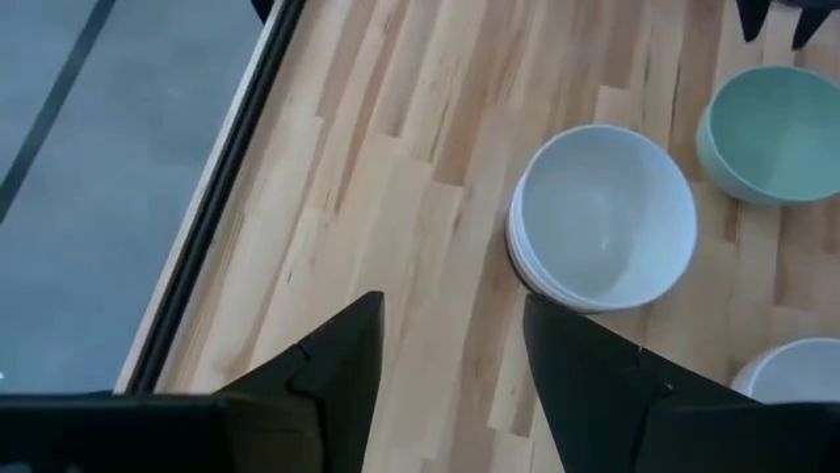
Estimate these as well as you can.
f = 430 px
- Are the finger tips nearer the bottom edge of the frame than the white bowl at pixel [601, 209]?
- Yes.
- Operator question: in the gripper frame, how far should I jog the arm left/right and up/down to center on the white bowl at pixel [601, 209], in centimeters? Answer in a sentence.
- Aligning the claw with the white bowl at pixel [601, 209] in the tool frame takes 16.4 centimetres right and 5.8 centimetres down.
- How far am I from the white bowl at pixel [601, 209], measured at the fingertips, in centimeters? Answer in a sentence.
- The white bowl at pixel [601, 209] is located 35.2 centimetres from the end effector's fingertips.
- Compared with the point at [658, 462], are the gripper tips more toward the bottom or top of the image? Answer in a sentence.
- The gripper tips are nearer the top of the image than the point at [658, 462].
